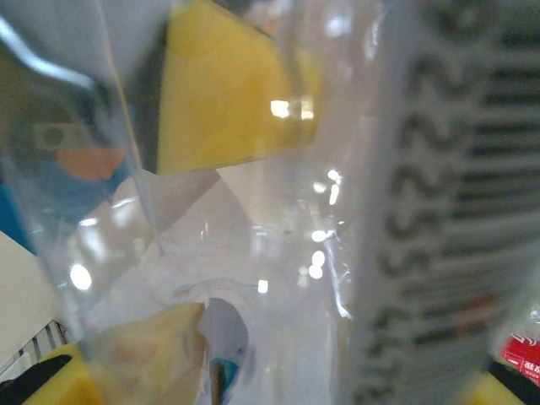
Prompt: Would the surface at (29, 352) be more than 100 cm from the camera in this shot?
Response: no

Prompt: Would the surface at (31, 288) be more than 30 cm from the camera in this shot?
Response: yes

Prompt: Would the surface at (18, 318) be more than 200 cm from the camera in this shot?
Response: no

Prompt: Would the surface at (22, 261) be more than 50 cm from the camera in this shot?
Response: yes

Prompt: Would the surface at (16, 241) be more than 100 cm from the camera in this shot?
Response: no

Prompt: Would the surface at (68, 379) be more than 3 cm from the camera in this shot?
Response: yes

